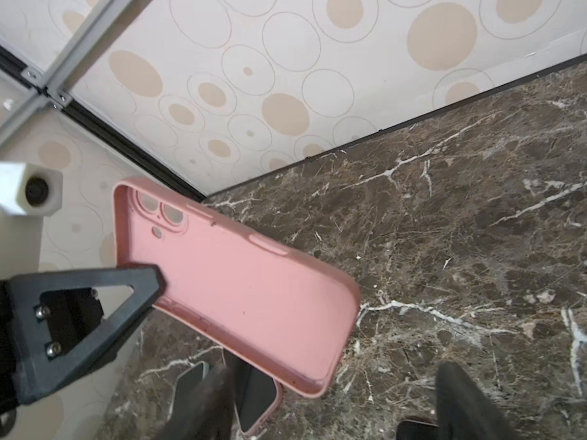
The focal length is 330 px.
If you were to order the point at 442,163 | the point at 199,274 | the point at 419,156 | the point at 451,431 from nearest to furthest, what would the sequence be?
the point at 451,431 < the point at 199,274 < the point at 442,163 < the point at 419,156

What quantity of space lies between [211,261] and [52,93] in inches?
31.97

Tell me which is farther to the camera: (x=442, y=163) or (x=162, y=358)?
(x=162, y=358)

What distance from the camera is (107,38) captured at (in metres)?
0.660

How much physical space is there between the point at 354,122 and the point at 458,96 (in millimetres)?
204

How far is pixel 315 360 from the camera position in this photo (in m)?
0.184

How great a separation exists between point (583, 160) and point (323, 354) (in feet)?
1.255

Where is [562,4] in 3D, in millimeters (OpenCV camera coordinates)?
(369, -277, 387)

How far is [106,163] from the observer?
885 mm

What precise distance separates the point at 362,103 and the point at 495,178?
29.8 centimetres

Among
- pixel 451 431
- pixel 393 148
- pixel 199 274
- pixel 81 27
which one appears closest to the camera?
pixel 451 431

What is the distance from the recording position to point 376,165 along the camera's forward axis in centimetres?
57.1

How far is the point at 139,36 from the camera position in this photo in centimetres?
63.7

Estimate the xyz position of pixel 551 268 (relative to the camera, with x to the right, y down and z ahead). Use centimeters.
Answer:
(27.0, 4.8, 31.6)

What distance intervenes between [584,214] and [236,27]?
1.867 ft

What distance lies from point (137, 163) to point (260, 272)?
850 mm

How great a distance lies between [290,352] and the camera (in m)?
0.191

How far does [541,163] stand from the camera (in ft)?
1.217

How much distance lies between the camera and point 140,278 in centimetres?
21.9

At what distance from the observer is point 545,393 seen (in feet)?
0.914

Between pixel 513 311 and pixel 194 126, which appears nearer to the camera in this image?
pixel 513 311

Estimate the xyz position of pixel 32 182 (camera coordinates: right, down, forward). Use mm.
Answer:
(-173, -25, 245)

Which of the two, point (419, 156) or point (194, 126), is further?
point (194, 126)
